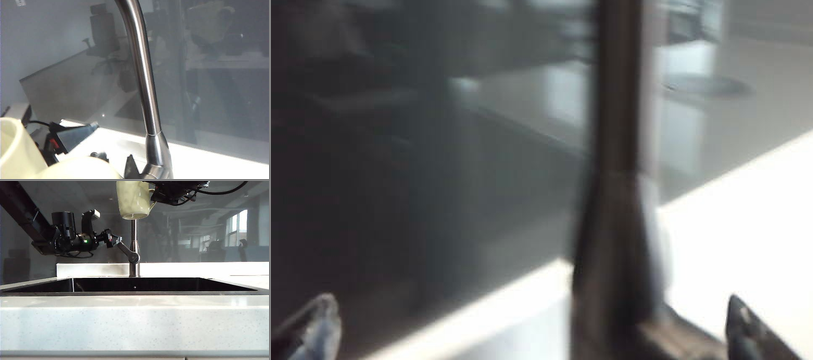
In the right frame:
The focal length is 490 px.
does the faucet stem at pixel (618, 119) fall within 0.2 m of gripper tips Answer: Yep.
